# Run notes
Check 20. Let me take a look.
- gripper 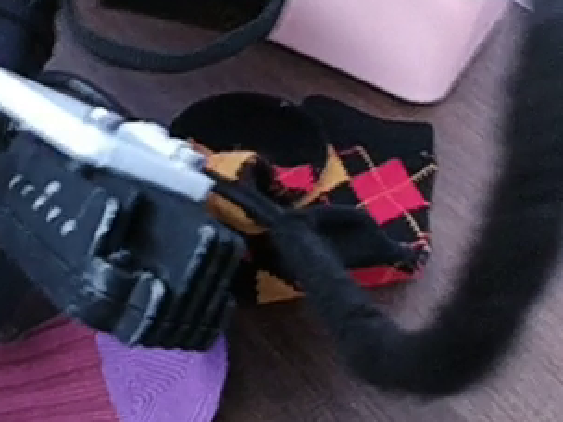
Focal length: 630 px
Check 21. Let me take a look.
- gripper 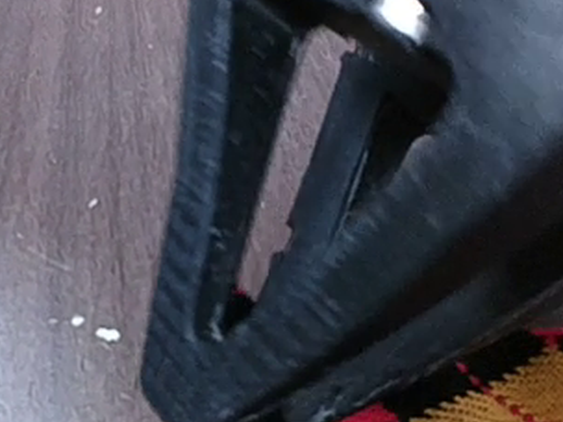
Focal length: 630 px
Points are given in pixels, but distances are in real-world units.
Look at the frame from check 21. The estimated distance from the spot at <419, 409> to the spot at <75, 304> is 7.1 cm.
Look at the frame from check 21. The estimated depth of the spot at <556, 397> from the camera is 11.3 cm.
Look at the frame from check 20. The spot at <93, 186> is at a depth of 10.1 cm.
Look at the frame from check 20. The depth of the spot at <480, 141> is 34.4 cm.
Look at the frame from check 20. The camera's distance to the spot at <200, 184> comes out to 11.7 cm.
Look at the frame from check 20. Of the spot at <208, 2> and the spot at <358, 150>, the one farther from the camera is the spot at <358, 150>.
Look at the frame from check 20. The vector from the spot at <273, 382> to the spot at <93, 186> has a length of 13.5 cm.
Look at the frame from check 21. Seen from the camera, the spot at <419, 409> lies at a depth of 10.9 cm.
